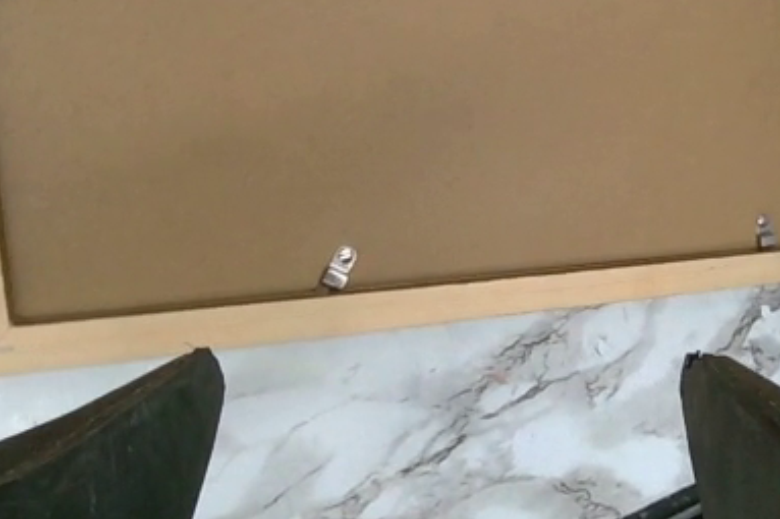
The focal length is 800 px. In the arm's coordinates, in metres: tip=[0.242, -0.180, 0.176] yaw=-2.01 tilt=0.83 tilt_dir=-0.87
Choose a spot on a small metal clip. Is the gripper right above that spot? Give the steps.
Small metal clip: pixel (337, 271)
Where the gripper would land: (292, 271)
Offset right in the picture ≈ 0.016 m
Offset up in the picture ≈ -0.001 m
Picture right, in the arm's axes = (cos(yaw), sin(yaw)) = (cos(-2.01), sin(-2.01)) = (-0.425, -0.905)
Picture up, in the arm's axes = (-sin(yaw), cos(yaw)) = (0.905, -0.425)
Move = offset right * picture right + offset up * picture up = 0.016 * (-0.425, -0.905) + (-0.001) * (0.905, -0.425) = (-0.008, -0.014) m
Target = tip + move = (0.242, -0.180) + (-0.008, -0.014) = (0.234, -0.194) m
Distance to move = sqrt((-0.008)^2 + (-0.014)^2) = 0.016 m
Lined up (within 0.02 m)? 0.016 < 0.02, so yes
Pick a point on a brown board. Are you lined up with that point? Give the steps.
Brown board: pixel (473, 31)
Where the gripper would land: (292, 271)
Offset right in the picture ≈ 0.071 m
Offset up in the picture ≈ 0.089 m
Picture right, in the arm's axes = (cos(yaw), sin(yaw)) = (cos(-2.01), sin(-2.01)) = (-0.425, -0.905)
Picture up, in the arm's axes = (-sin(yaw), cos(yaw)) = (0.905, -0.425)
Move = offset right * picture right + offset up * picture up = 0.071 * (-0.425, -0.905) + 0.089 * (0.905, -0.425) = (0.050, -0.102) m
Target = tip + move = (0.242, -0.180) + (0.050, -0.102) = (0.292, -0.282) m
Distance to move = sqrt(0.050^2 + (-0.102)^2) = 0.114 m
Lined up (within 0.02 m)? 0.114 >= 0.02, so no
